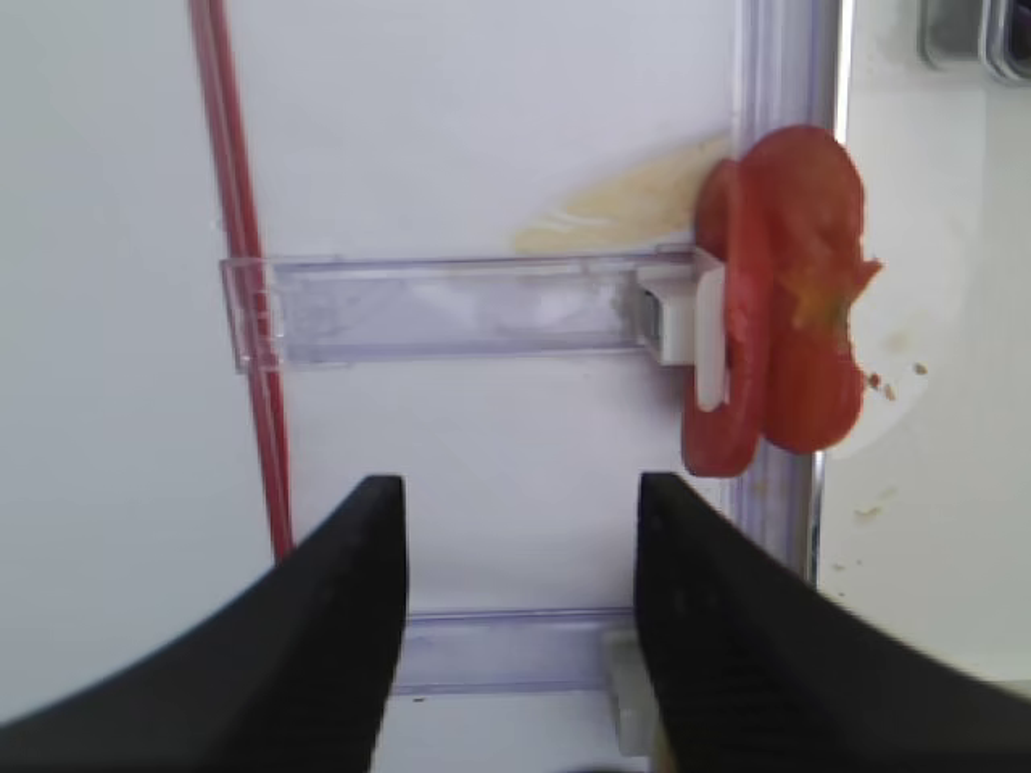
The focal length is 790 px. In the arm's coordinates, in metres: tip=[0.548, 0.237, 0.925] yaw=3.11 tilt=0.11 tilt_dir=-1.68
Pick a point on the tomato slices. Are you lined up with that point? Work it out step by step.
Tomato slices: at (780, 305)
Spot straight below the gripper: (512, 314)
Offset right in the image ≈ 0.074 m
Offset up in the image ≈ 0.012 m
Image right, in the arm's axes = (cos(yaw), sin(yaw)) = (cos(3.11), sin(3.11)) = (-1.000, 0.032)
Image up, in the arm's axes = (-sin(yaw), cos(yaw)) = (-0.032, -1.000)
Move = offset right · image right + offset up · image up = 0.074 · (-1.000, 0.032) + 0.012 · (-0.032, -1.000) = (-0.074, -0.010) m
New position = tip + move = (0.548, 0.237) + (-0.074, -0.010) = (0.474, 0.227) m
Distance to move = √((-0.074)² + (-0.010)²) = 0.075 m
Lined up (within 0.02 m)? 0.075 ≥ 0.02, so no
